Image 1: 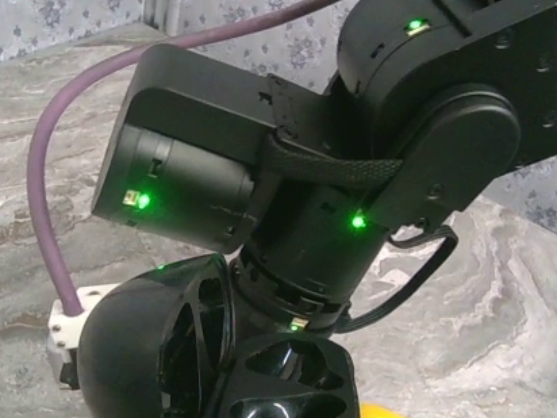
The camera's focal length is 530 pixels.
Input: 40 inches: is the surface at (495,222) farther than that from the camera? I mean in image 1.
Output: no
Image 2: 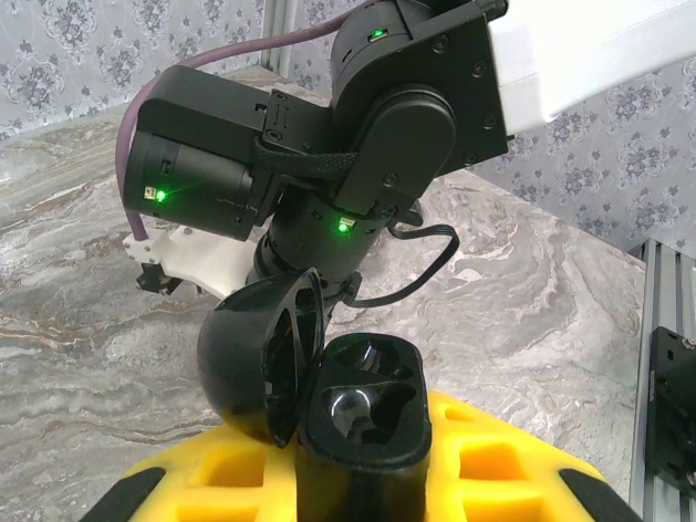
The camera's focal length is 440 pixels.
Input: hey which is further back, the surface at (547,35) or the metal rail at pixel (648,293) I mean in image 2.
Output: metal rail at pixel (648,293)
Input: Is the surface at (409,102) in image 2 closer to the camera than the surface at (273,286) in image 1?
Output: yes
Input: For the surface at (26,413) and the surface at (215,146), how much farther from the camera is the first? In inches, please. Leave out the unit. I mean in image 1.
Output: 4.9
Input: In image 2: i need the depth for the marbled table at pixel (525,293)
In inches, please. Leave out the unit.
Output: 19.7
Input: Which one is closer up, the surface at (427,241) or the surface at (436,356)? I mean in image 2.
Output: surface at (436,356)
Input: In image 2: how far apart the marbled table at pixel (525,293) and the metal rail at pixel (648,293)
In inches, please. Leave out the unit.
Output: 7.7
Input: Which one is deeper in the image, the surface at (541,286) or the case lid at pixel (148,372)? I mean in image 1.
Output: surface at (541,286)
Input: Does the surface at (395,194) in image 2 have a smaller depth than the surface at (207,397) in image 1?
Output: no
